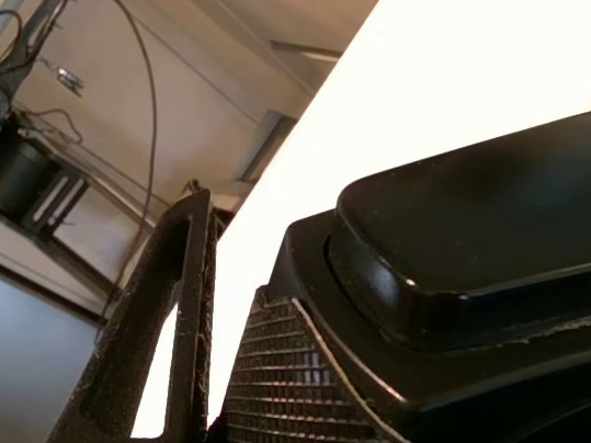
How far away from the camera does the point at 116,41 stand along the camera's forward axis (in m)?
1.412

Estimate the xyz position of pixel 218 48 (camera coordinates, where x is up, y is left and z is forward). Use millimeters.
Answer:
(354, 161, 1485)

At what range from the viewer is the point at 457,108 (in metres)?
0.416

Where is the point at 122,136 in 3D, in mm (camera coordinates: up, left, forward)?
(176, 362, 1479)

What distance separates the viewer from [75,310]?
164.9 cm

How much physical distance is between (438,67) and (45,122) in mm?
943

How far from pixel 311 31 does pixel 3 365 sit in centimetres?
103.2

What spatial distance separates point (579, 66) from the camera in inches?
14.92

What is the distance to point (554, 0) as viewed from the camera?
414 mm

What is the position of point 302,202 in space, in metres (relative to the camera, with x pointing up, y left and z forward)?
(0.012, -0.003, 0.461)

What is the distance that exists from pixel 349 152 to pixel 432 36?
89 millimetres

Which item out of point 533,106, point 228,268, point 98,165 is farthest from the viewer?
point 98,165

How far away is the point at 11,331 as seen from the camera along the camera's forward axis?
1569 millimetres

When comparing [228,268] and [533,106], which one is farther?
[228,268]

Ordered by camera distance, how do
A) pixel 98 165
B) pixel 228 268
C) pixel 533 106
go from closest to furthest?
pixel 533 106, pixel 228 268, pixel 98 165

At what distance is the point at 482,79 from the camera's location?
415 mm

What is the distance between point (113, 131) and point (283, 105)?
406mm

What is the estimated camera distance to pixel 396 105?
448mm

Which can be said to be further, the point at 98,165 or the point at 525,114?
the point at 98,165

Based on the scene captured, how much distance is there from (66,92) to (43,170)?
0.946 ft

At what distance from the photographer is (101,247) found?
56.57 inches

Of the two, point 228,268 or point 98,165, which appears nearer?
point 228,268

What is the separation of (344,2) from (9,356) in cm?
111.7
